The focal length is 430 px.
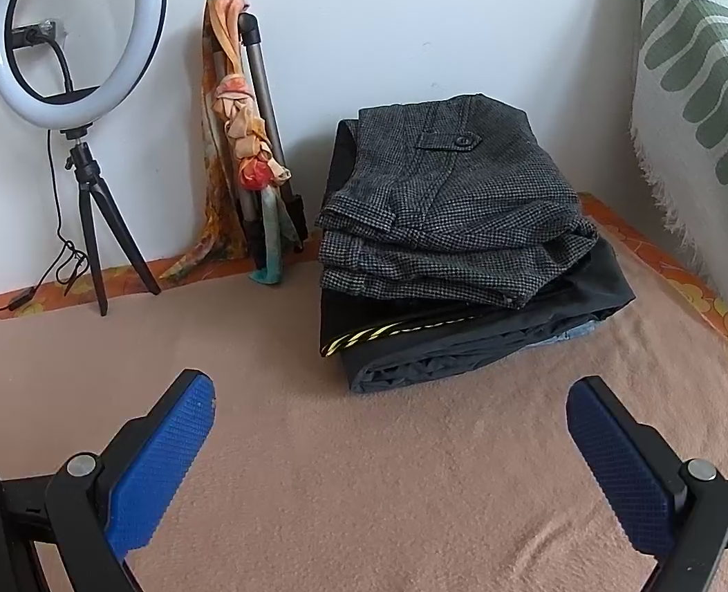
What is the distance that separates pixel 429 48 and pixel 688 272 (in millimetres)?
426

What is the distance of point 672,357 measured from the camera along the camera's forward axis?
1.024 feet

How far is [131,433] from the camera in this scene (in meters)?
0.081

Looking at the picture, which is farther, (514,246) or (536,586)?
(514,246)

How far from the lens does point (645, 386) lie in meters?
0.296

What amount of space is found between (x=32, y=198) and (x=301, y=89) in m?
0.441

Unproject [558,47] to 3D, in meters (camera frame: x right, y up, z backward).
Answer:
(0.266, 0.339, -0.469)

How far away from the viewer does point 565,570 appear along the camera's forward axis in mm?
197

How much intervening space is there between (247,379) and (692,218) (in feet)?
1.777

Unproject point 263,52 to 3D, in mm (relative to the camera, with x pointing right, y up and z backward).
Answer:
(-125, 286, -439)

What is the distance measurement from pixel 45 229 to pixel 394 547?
25.01 inches

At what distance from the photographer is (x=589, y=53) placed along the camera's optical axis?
47.6cm

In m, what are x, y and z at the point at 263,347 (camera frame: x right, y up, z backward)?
(-0.096, -0.050, -0.399)

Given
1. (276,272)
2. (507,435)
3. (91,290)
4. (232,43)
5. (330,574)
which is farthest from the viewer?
(91,290)

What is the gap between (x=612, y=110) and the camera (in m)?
0.529

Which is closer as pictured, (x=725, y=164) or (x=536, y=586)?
(x=536, y=586)

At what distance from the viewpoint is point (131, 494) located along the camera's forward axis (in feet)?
0.224

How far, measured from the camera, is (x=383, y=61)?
0.465m

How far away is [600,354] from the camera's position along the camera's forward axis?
0.334 metres

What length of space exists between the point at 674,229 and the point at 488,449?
15.59 inches

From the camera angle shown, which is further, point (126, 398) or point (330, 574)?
point (126, 398)

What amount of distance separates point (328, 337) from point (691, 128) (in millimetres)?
500

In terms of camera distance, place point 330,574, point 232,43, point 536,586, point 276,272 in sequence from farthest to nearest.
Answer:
1. point 276,272
2. point 232,43
3. point 330,574
4. point 536,586
